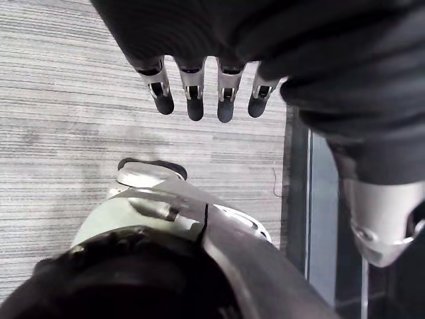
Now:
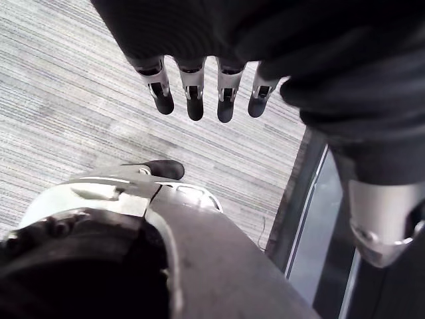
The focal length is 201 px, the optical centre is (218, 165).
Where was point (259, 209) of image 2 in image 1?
[266, 163]
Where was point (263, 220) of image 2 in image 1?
[273, 171]
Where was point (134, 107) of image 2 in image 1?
[115, 104]
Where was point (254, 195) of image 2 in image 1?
[257, 151]
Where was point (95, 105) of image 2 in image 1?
[76, 115]
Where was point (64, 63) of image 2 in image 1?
[26, 83]
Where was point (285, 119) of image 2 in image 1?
hidden
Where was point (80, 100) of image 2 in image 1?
[59, 116]
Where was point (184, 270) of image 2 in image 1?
moved
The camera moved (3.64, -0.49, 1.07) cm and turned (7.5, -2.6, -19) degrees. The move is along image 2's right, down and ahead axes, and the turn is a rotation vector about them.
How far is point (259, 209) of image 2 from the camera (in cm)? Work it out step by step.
Match in image 1: (266, 163)
Lens distortion: small
Corrected for the turn = (266, 163) rotated by (-7.5, 2.6, 19) degrees = (270, 207)
Disparity in x = 270 − 259 = 11 px
Pixels from centre = 270 − 218 = 52 px
Depth = (focal length × move right − pixels from centre × move ahead) / disparity = (201 × 3.64 − 52 × 1.07) / 11 = (731.64 − 55.64) / 11 = 676 / 11 = 61.5 cm
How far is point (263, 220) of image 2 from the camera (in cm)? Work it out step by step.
Match in image 1: (273, 171)
Lens distortion: small
Corrected for the turn = (273, 171) rotated by (-7.5, 2.6, 19) degrees = (274, 217)
Disparity in x = 274 − 263 = 11 px
Pixels from centre = 274 − 218 = 56 px
Depth = (focal length × move right − pixels from centre × move ahead) / disparity = (201 × 3.64 − 56 × 1.07) / 11 = (731.64 − 59.92) / 11 = 671.72 / 11 = 61.1 cm
